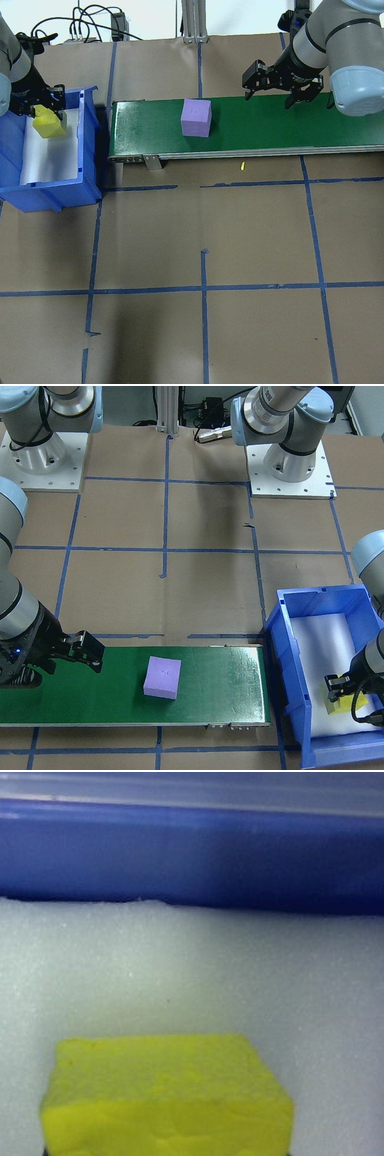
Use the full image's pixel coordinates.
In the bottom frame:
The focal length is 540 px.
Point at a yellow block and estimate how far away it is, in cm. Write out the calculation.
Location: (167, 1135)
Endpoints: (43, 1137), (291, 1137)
Size in pixels = 291 - 43 = 248 px
Real size ≈ 5.7 cm
Depth = focal length × real size / size in pixels = 540 × 5.7 / 248 = 12.4 cm
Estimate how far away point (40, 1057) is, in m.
0.18
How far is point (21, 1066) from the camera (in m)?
0.18
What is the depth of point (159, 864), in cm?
16.0
